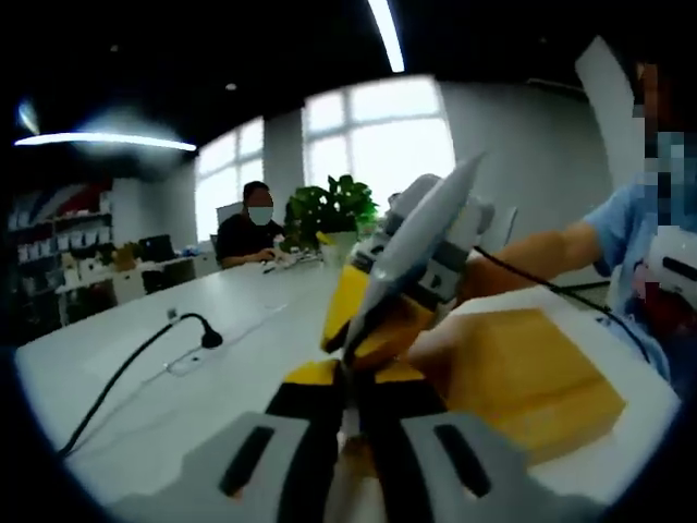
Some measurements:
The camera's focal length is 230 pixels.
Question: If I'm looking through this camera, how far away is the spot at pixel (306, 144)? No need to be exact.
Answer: Seen from the camera, the spot at pixel (306, 144) lies at a depth of 261 cm.

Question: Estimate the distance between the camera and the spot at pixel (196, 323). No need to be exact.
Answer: Measured from the camera, the spot at pixel (196, 323) is 36 cm away.

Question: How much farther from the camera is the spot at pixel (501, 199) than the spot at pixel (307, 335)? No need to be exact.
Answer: In this image, the spot at pixel (501, 199) is behind the spot at pixel (307, 335) by roughly 170 cm.

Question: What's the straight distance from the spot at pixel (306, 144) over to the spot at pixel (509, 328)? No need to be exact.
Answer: Between the spot at pixel (306, 144) and the spot at pixel (509, 328), the distance is 297 cm.

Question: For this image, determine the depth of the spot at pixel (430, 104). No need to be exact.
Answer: Relative to the camera, the spot at pixel (430, 104) sits at a depth of 209 cm.

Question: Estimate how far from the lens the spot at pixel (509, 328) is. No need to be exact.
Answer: The spot at pixel (509, 328) appears at a camera distance of 21 cm.

